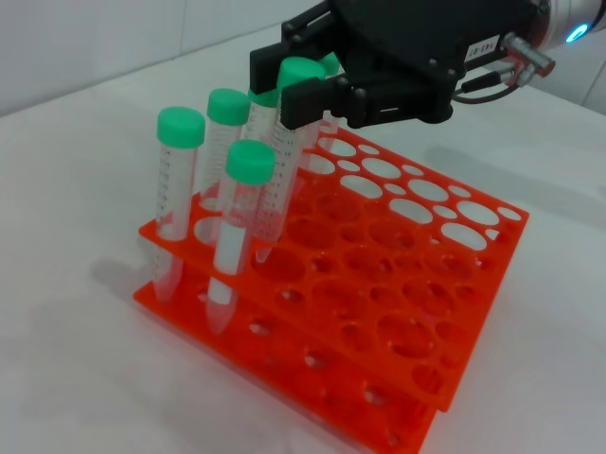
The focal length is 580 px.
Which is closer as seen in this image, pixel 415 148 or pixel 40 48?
pixel 40 48

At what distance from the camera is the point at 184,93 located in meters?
0.510

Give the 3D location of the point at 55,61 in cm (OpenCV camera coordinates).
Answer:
(-18.3, -12.8, 44.4)

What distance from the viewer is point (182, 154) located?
237mm

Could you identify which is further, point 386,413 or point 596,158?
point 596,158

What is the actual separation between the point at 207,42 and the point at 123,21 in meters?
0.139

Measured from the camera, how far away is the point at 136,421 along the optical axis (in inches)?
9.61

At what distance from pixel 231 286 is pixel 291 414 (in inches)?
2.65

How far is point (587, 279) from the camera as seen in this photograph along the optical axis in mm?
421

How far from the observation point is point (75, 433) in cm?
23.4

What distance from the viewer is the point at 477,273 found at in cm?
31.3

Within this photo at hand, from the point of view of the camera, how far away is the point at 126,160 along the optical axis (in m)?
0.401

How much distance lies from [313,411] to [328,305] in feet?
0.160

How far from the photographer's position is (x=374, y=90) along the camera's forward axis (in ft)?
0.761

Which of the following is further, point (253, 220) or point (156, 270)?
point (156, 270)

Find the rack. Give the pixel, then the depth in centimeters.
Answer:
[398, 283], 28.8 centimeters

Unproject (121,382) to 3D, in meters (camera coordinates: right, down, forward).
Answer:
(-0.078, 0.068, 0.258)

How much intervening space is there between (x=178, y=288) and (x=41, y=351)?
0.067 metres
